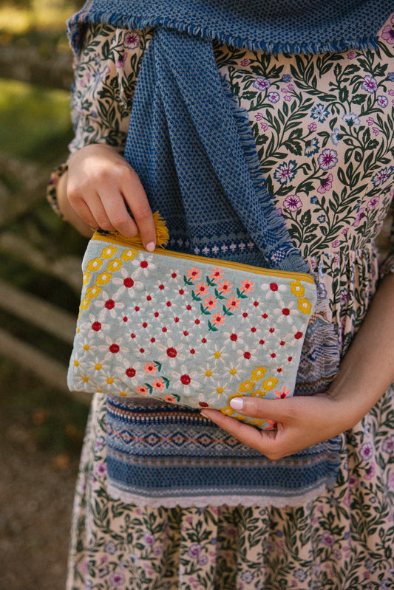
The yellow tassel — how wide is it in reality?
0.033 meters.
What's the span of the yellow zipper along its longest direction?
0.225 meters.
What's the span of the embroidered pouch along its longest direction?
0.224 meters.
